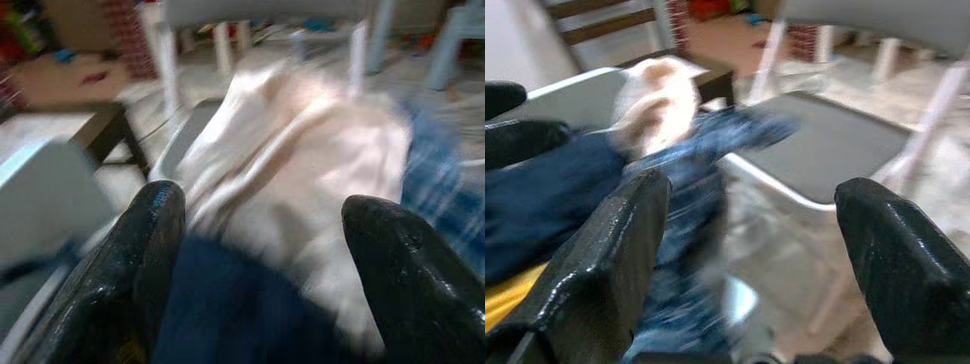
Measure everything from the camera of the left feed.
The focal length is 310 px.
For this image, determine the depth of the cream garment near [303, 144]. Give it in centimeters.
18.9 cm
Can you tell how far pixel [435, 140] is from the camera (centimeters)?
17.5 cm
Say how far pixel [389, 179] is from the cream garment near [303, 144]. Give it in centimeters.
5.4 cm
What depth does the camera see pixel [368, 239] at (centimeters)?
8.5 cm
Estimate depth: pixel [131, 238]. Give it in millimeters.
65 mm
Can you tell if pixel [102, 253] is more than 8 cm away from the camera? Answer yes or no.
no
